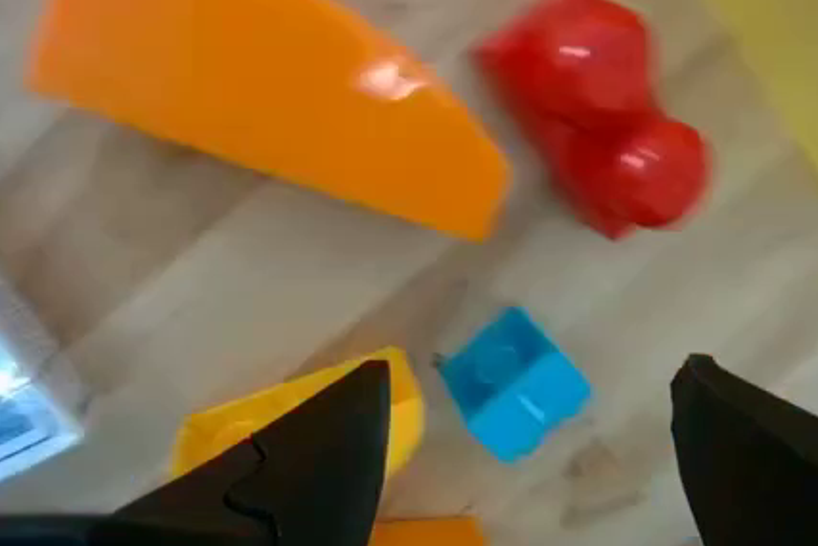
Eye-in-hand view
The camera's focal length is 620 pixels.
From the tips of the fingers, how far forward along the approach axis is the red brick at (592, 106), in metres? 0.045 metres from the fingertips.
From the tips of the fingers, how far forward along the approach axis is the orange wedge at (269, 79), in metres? 0.031 metres from the fingertips.
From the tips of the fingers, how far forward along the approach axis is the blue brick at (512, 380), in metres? 0.048 metres from the fingertips.
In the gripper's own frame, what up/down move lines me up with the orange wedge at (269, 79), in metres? You'd move 0.050 metres up.
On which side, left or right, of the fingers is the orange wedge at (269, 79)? Confirmed: left.
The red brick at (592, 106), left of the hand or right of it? For the red brick at (592, 106), it's right.
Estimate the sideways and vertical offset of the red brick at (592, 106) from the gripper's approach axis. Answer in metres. You'd move 0.016 metres right and 0.043 metres up.
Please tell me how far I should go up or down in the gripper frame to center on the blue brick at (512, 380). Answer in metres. It's 0.027 metres down.
